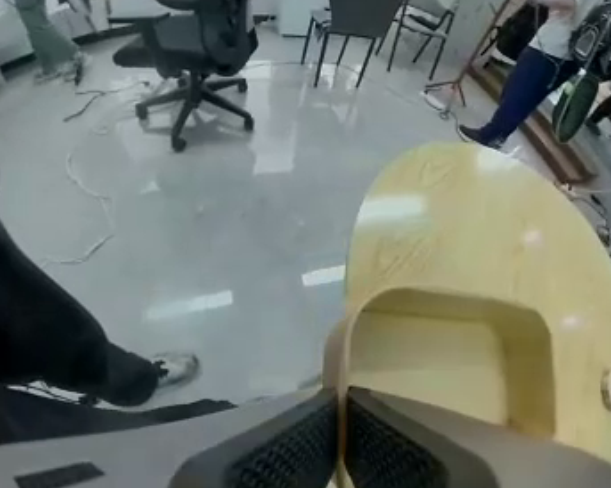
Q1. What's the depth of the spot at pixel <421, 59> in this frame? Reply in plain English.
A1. Approximately 2.42 m.

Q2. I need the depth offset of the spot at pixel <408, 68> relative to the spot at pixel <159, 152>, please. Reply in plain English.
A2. 0.96 m.

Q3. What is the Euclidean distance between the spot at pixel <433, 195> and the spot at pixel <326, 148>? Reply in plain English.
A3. It comes to 1.20 m.

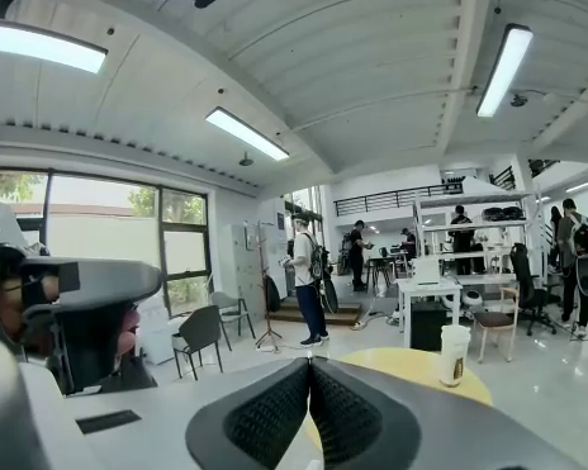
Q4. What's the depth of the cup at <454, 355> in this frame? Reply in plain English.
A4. Approximately 0.36 m.

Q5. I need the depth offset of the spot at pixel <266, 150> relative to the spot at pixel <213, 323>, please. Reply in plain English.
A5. 0.63 m.

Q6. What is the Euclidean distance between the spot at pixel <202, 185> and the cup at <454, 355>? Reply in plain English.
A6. It comes to 3.86 m.

